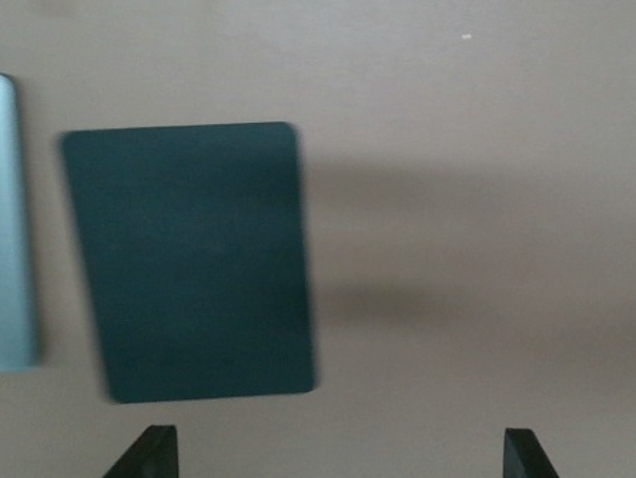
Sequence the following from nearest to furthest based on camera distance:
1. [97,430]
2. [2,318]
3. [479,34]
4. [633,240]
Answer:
[479,34] → [633,240] → [2,318] → [97,430]

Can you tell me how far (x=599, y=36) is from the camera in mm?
348

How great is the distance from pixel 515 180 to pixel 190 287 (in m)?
0.247

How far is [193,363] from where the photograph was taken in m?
0.432

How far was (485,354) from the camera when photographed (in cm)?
42.1

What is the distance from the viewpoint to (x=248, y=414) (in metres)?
0.445

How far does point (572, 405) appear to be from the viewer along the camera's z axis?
431 mm

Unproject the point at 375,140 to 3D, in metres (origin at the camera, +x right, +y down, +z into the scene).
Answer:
(0.040, -0.067, 0.377)

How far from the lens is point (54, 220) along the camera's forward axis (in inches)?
15.91

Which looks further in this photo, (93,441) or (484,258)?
(93,441)

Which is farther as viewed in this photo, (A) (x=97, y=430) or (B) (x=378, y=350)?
(A) (x=97, y=430)

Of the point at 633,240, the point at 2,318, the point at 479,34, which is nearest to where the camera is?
the point at 479,34

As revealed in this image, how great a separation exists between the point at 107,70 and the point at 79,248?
0.414 feet

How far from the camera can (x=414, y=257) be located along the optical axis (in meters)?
0.400

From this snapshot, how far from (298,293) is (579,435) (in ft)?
0.863

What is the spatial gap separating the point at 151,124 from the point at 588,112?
0.976ft

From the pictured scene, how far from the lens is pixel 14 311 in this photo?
415mm

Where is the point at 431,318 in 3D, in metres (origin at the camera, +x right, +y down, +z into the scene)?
(0.086, 0.061, 0.414)

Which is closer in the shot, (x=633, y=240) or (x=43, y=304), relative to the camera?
(x=633, y=240)

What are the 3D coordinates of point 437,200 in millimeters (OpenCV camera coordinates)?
(85, -27, 387)

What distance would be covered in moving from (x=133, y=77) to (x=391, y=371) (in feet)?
0.917

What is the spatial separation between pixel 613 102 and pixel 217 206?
0.285 metres

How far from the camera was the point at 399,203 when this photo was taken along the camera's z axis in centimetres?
38.9
